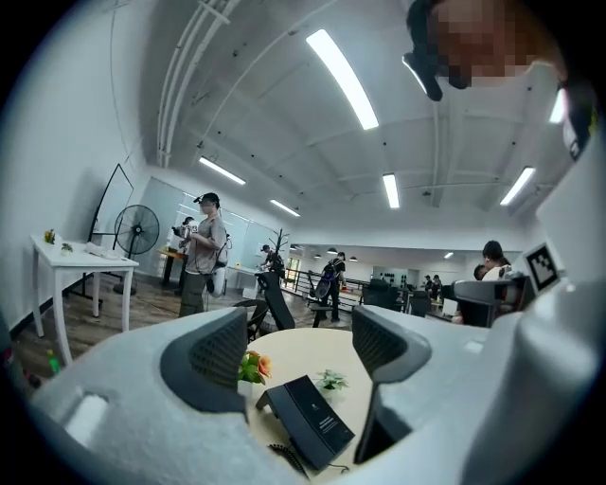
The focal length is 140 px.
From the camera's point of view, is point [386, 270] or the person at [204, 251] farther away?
point [386, 270]
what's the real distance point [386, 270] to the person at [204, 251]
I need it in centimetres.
552
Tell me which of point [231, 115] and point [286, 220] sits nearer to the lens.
point [231, 115]
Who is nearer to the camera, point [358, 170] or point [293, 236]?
point [358, 170]
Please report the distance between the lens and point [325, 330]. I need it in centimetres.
82
